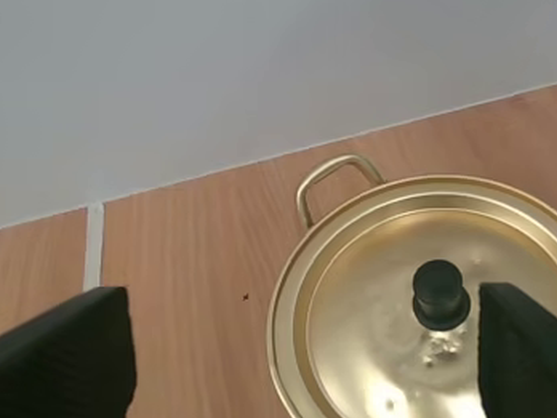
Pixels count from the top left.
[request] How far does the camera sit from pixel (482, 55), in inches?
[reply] 17.3
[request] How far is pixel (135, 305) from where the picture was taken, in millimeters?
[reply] 442
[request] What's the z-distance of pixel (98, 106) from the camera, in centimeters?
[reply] 43.5
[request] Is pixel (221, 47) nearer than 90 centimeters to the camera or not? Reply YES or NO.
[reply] YES.
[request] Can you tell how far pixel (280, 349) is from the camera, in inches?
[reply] 12.3
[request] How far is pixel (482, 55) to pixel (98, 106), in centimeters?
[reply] 27.4
